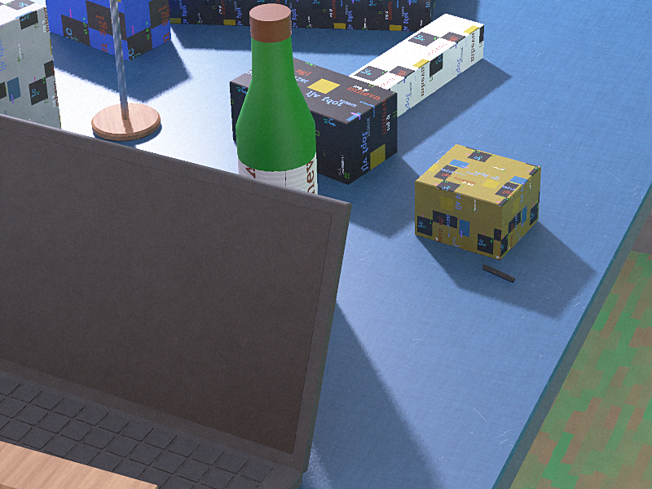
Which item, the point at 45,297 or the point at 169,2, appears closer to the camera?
the point at 45,297

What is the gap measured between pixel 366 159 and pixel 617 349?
0.896 m

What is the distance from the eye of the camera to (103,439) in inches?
44.52

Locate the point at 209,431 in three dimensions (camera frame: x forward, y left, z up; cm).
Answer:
(112.8, 8.0, -12.8)

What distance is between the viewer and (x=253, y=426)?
111.1 centimetres

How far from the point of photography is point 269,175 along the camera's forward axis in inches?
48.49

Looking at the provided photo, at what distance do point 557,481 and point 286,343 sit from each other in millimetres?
996

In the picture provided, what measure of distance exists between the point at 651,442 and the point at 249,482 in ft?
3.560

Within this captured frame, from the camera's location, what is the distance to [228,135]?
151.5 cm

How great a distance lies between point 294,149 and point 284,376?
203 millimetres

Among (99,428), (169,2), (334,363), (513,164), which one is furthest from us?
(169,2)

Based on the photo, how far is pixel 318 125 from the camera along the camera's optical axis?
142.5 centimetres

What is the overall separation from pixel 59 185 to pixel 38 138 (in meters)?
0.036

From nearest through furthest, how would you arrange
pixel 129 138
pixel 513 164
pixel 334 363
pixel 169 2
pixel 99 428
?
1. pixel 99 428
2. pixel 334 363
3. pixel 513 164
4. pixel 129 138
5. pixel 169 2

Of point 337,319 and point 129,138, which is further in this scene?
point 129,138

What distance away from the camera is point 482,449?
113.2 centimetres

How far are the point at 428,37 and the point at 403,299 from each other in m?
0.393

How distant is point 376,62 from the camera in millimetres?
1551

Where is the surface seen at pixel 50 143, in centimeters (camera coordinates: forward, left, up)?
(115.6, 19.3, 7.1)

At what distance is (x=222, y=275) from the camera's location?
43.59 inches

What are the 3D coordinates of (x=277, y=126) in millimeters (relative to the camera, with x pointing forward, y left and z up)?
(1214, 36, 87)

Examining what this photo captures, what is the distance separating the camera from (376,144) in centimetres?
144.9
